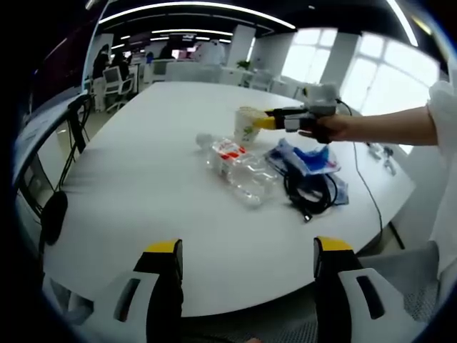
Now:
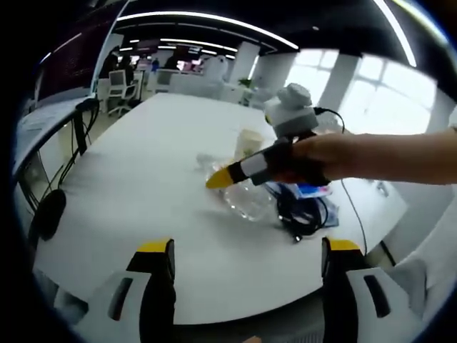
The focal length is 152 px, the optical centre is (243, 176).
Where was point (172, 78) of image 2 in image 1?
[168, 67]
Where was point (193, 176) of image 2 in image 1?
[194, 158]
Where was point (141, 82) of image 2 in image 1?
[137, 75]
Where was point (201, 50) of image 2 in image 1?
[195, 37]
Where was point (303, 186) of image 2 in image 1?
[310, 161]
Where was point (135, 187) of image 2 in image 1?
[135, 176]
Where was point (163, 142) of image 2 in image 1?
[162, 128]
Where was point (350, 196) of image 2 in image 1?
[360, 172]
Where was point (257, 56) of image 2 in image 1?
[253, 39]
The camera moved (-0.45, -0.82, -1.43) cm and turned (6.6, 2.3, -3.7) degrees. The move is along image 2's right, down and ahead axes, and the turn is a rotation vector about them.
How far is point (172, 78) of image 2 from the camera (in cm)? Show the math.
Match in image 1: (168, 67)
Lens distortion: too large to triangulate
Depth by eye ≈ 88.4 cm
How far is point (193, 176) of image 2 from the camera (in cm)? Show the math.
Match in image 1: (194, 158)
Lens distortion: small
With the camera's turn undone = (194, 158) rotated by (-6.6, -2.3, 3.7) degrees = (188, 172)
Shift in x = 188 − 193 = -5 px, too small to triangulate
Depth by eye ≈ 30.4 cm
